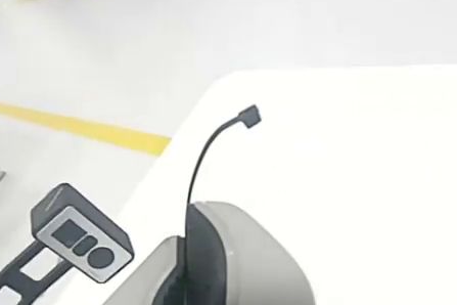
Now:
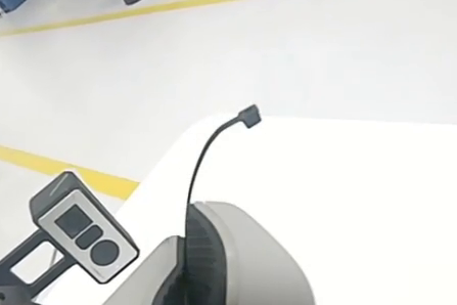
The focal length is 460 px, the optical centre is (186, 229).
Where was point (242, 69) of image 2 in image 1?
[280, 9]
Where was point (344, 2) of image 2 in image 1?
out of view
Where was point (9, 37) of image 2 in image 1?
out of view
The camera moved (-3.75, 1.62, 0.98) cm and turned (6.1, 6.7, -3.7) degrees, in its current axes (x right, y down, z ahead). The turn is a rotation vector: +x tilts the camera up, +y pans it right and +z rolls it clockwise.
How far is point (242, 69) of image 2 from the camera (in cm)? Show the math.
Match in image 1: (280, 9)
Lens distortion: small
Corrected for the turn = (280, 9) rotated by (-6.1, -6.7, 3.7) degrees = (234, 74)
Disparity in x = 234 - 242 = -8 px, too small to triangulate
Estimated depth ≈ 220.6 cm
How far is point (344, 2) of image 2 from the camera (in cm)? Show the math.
Match in image 1: out of view, so can't triangulate
Estimated depth ≈ 218.8 cm
